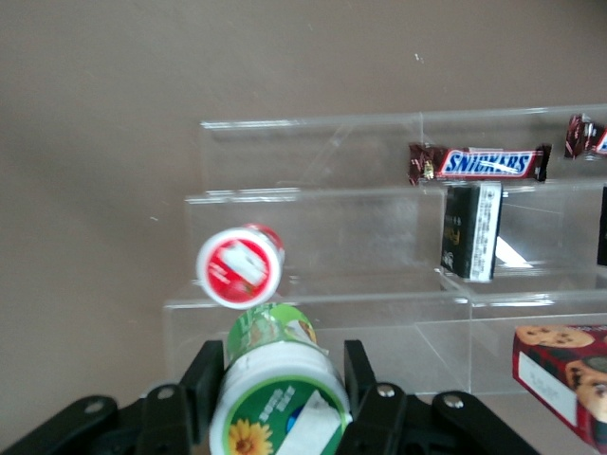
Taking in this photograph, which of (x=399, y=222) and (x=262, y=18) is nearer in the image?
(x=399, y=222)

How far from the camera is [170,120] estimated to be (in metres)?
0.41

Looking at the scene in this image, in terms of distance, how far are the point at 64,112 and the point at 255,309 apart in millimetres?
368

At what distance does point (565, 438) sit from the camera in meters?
0.44

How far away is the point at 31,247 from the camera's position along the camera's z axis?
0.42 metres

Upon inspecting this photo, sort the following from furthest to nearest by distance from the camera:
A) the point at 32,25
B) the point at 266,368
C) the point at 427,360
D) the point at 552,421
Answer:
the point at 552,421 → the point at 32,25 → the point at 427,360 → the point at 266,368

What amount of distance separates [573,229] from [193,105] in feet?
1.40

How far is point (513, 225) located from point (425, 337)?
0.19 metres

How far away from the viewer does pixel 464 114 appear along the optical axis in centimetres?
41.0

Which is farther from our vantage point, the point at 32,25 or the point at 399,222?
the point at 32,25

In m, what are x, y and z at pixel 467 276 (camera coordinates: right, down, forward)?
(0.122, 0.037, 0.280)

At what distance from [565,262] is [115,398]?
52.8 cm

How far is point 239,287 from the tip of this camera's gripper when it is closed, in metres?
0.10

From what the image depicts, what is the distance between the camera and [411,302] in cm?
27.6

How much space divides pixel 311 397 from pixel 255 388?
20 millimetres

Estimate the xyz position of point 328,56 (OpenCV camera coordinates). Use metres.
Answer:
(0.023, -0.191, 0.405)

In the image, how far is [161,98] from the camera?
0.41 meters

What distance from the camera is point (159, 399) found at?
0.332 ft

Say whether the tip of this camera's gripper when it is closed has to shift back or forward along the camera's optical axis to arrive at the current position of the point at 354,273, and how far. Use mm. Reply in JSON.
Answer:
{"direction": "forward", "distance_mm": 186}

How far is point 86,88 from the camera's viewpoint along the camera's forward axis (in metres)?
0.41

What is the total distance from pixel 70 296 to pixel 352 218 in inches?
13.49

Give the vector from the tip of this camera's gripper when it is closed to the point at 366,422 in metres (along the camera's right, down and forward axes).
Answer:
(0.024, -0.006, -0.067)

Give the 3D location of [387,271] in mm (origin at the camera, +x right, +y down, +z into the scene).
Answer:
(73, 40, 338)

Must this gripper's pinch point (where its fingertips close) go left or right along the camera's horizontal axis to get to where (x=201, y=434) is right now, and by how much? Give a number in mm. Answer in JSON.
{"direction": "left", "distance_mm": 24}

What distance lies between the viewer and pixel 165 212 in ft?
1.37

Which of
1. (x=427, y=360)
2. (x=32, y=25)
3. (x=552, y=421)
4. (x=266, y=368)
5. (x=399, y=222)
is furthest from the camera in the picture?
(x=552, y=421)
